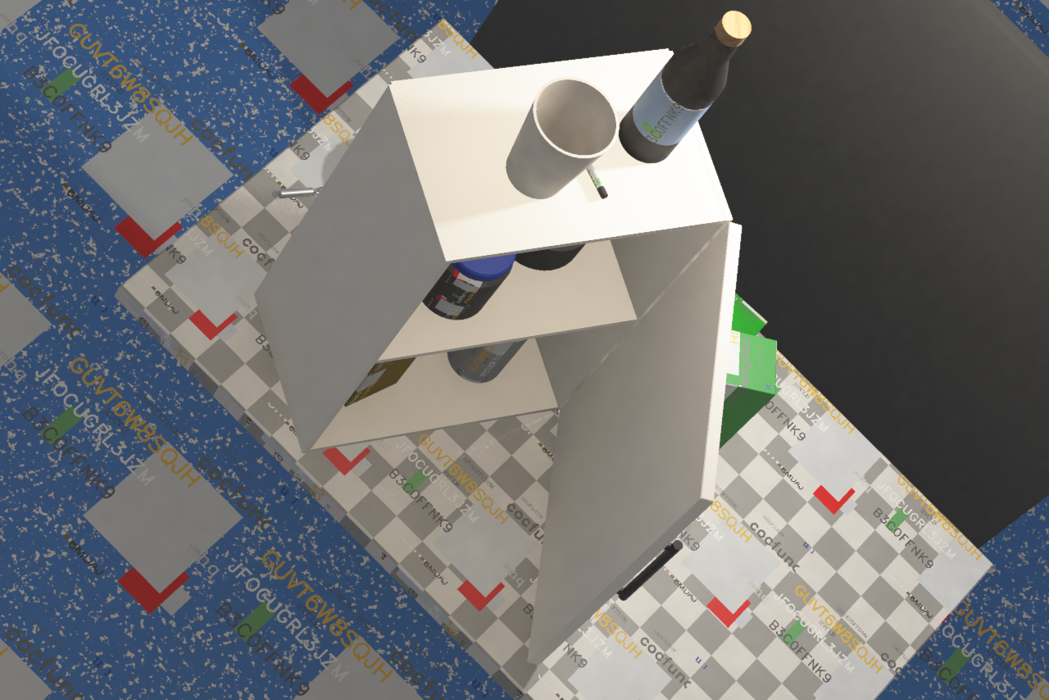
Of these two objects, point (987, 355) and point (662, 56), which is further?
point (987, 355)

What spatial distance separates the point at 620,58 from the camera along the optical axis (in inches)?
128.46

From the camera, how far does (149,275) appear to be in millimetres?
3528

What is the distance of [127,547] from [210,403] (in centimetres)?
25.6

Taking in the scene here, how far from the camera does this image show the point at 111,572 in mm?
4313

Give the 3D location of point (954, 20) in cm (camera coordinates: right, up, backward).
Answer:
(48.5, 37.1, -359.8)

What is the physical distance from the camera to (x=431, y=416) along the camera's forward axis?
11.711 feet

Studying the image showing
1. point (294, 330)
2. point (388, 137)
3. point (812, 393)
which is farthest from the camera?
point (812, 393)

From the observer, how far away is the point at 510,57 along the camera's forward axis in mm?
4173

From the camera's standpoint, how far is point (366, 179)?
3233 millimetres

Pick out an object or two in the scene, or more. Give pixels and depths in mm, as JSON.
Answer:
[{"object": "bottle", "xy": [682, 92], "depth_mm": 3103}]

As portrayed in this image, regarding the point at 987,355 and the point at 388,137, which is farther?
the point at 987,355

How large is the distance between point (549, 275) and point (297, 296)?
0.905ft

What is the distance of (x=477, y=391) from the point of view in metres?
3.604

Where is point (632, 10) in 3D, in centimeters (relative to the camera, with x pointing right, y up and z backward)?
(13.4, 42.1, -395.3)

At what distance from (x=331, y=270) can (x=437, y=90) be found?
0.914ft

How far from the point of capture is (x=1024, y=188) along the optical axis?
368.9cm

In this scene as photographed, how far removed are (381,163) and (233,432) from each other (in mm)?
1331
